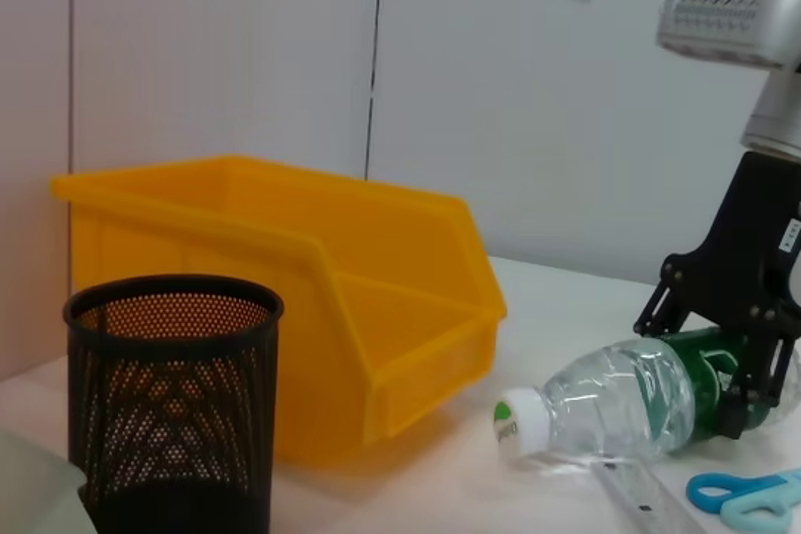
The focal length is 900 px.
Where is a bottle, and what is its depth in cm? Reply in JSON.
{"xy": [635, 400], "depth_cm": 45.6}
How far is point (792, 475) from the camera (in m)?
0.46
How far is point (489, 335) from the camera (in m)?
0.50
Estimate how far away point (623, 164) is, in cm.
84.9
